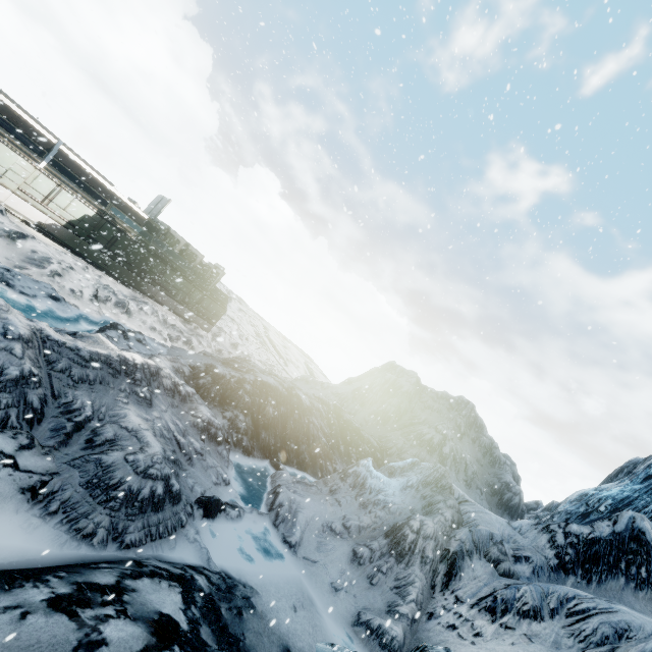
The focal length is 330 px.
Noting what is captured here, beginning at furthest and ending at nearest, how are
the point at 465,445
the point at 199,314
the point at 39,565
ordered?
the point at 465,445 → the point at 199,314 → the point at 39,565

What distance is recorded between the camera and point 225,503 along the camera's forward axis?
30.4ft

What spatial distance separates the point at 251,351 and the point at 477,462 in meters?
26.4

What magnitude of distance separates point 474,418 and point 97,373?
36.1 metres

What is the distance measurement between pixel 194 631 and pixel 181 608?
15.0 inches

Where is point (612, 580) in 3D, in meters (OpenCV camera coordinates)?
(9.00, 7.97, 10.23)

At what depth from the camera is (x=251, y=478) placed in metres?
12.6

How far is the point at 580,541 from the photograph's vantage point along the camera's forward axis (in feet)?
35.2

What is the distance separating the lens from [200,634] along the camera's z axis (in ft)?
15.0

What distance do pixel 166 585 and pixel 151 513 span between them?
6.45 feet

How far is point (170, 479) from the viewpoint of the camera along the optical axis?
7.47m

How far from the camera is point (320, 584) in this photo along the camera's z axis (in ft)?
30.0

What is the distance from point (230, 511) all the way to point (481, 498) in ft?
90.9

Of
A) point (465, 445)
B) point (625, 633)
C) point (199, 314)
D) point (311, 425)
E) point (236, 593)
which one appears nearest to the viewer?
point (236, 593)

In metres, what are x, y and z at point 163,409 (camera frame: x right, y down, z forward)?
(-5.06, 2.59, 10.16)

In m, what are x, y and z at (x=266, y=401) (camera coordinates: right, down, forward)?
(-3.12, 3.97, 17.05)

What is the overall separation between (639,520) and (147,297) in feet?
92.9

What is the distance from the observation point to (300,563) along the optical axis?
31.0 ft

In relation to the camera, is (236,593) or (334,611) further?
(334,611)

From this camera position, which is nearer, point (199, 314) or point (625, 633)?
point (625, 633)

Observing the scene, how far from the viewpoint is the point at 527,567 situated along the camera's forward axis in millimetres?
10164

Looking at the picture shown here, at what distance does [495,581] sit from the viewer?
375 inches

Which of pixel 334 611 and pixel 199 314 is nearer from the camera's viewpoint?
pixel 334 611
